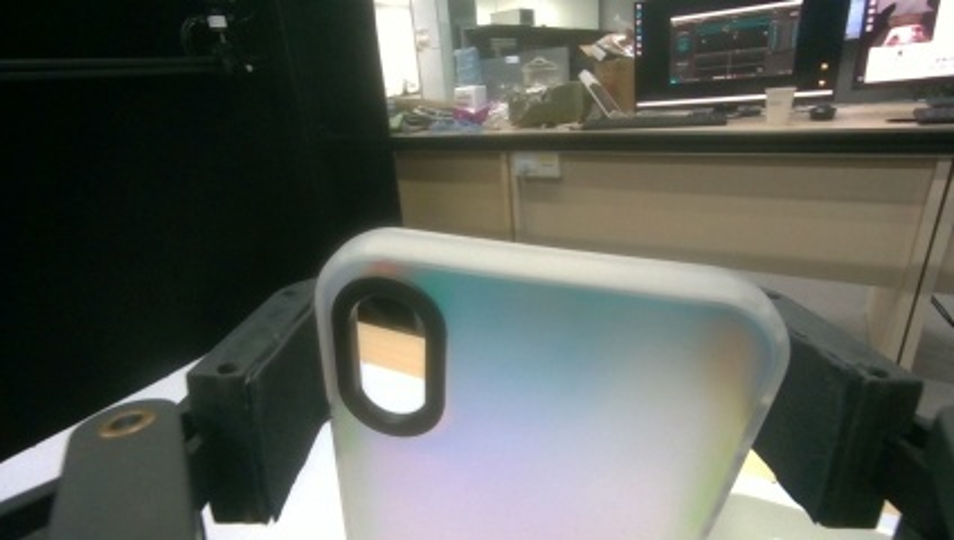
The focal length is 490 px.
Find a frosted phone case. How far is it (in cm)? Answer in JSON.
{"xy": [552, 394], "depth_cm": 7.7}
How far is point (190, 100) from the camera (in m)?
1.19
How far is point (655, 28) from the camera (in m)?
1.61
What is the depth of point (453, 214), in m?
1.93
